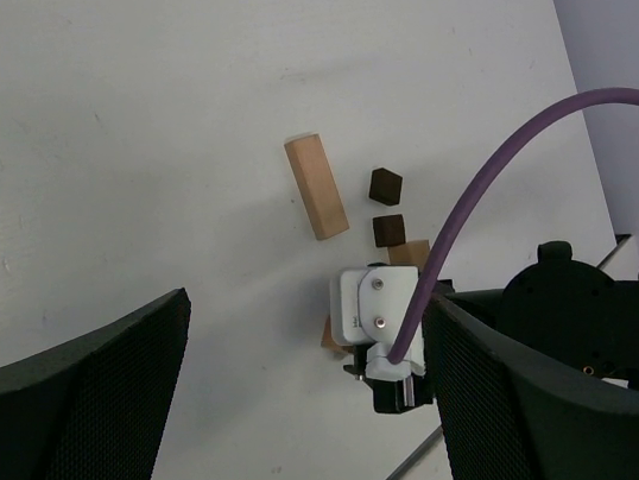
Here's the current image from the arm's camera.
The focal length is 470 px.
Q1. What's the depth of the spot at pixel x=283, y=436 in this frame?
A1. It's about 0.383 m away.

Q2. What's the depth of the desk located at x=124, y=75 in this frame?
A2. It's about 0.331 m away.

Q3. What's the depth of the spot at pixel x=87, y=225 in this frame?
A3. It's about 0.310 m away.

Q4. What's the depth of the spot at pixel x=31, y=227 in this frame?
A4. It's about 0.290 m away.

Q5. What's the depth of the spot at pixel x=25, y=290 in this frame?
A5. It's about 0.286 m away.

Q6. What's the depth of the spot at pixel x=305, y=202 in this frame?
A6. It's about 0.412 m away.

